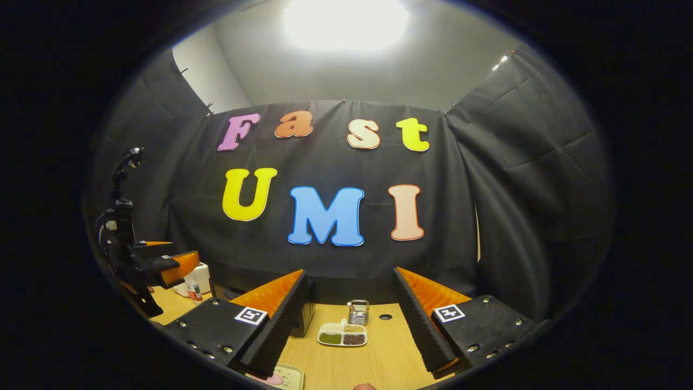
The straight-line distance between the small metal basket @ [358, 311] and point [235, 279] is 25.5 inches.
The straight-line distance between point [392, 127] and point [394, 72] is 66.7 inches.
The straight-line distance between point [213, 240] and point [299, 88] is 98.0 inches.
